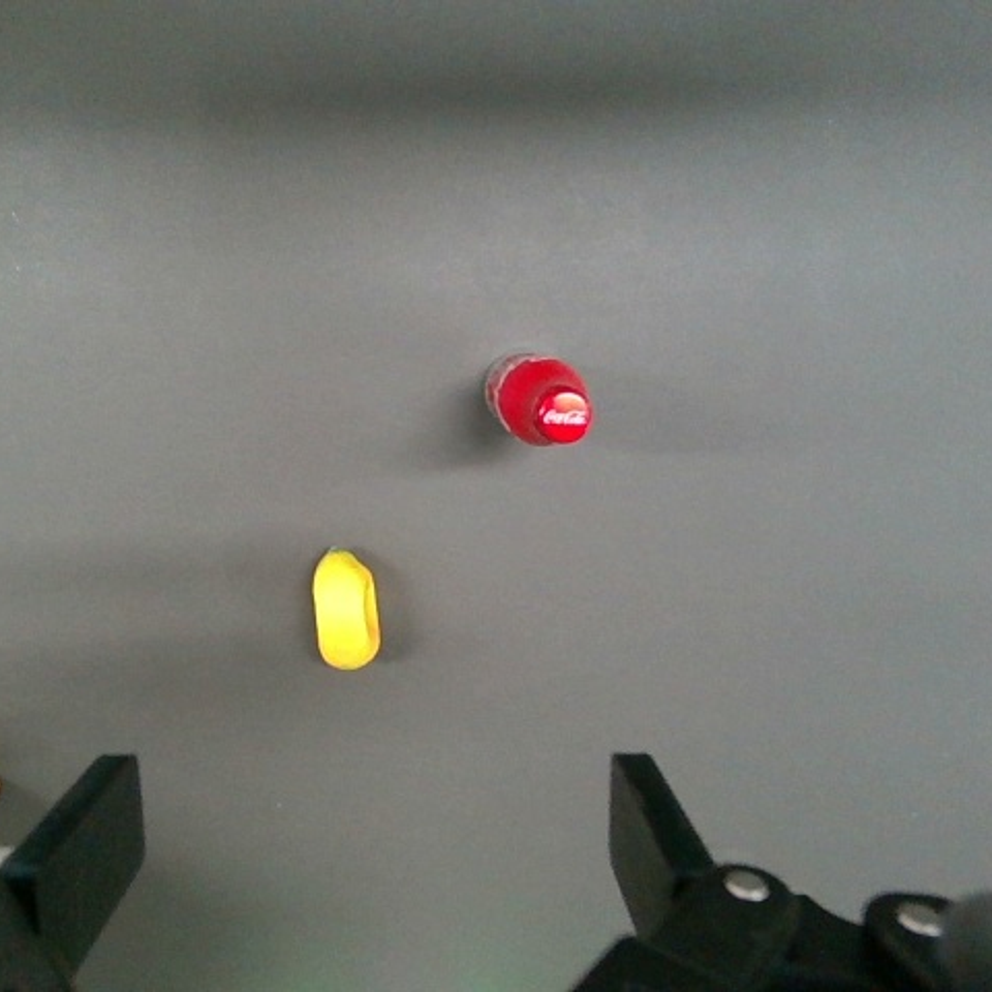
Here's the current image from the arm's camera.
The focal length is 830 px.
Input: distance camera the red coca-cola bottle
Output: Approx. 17.7 inches
